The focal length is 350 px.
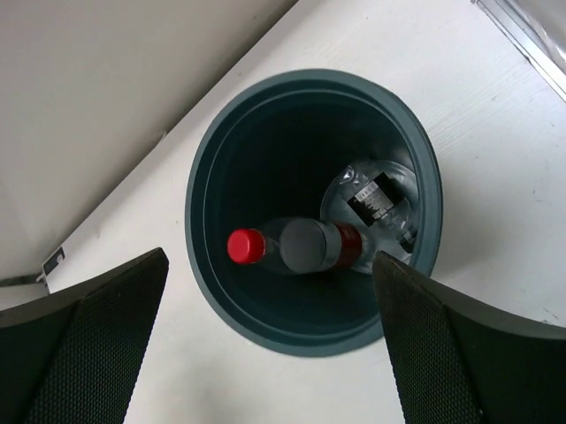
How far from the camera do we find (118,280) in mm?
108

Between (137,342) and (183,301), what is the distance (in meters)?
0.58

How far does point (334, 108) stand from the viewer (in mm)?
298

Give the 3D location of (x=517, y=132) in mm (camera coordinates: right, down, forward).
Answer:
(277, -101, 405)

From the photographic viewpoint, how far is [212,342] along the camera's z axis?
2.082ft

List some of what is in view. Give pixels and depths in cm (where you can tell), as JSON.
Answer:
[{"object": "short black-labelled bottle", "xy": [376, 199], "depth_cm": 41.3}, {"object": "red-labelled bottle", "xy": [301, 246]}]

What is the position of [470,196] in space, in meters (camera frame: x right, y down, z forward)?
(0.234, -0.026, 0.429)

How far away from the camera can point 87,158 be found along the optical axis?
0.67 meters

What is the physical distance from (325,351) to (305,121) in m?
0.21

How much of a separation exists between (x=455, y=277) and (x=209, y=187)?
1.061 feet

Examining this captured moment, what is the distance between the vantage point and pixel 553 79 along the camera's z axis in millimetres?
390

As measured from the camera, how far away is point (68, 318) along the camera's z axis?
0.272 ft

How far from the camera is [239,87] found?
24.15 inches

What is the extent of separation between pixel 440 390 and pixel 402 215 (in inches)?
13.66

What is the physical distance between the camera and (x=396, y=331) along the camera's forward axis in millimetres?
118

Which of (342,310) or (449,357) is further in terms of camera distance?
(342,310)

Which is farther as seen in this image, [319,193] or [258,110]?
[319,193]
